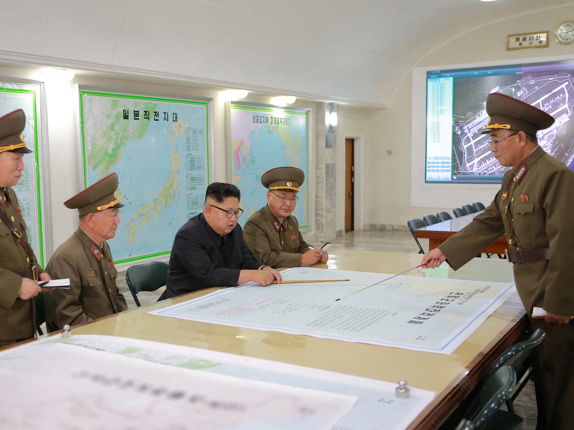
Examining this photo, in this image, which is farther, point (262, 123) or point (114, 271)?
point (262, 123)

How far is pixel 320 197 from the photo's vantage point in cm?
1031

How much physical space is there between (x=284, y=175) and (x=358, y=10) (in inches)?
233

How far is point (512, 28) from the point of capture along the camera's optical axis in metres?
10.7

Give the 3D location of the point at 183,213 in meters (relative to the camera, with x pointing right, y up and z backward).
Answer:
(-1.44, 0.02, -7.38)

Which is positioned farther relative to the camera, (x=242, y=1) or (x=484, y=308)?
(x=242, y=1)

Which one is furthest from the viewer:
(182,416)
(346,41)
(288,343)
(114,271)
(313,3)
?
(346,41)

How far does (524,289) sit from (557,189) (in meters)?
0.48

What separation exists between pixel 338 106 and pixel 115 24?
20.8 ft

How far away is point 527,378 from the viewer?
237 cm

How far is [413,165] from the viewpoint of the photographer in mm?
11924

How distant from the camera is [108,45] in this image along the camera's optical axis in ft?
19.2

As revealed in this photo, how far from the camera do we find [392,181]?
12322mm

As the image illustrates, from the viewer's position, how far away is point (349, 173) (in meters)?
12.4

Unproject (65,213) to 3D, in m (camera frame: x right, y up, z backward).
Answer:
(-2.46, 0.02, -5.89)

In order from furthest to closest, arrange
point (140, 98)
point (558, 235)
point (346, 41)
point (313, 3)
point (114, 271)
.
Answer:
point (346, 41) > point (313, 3) > point (140, 98) > point (114, 271) > point (558, 235)

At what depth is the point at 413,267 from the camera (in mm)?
3452

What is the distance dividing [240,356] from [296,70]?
7.80m

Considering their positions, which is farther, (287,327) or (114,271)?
(114,271)

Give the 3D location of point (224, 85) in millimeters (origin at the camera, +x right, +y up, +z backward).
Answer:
(-900, 1863, -7585)

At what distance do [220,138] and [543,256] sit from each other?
6104mm

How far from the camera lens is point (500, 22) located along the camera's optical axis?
1075 cm

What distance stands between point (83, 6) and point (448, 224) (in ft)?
15.1
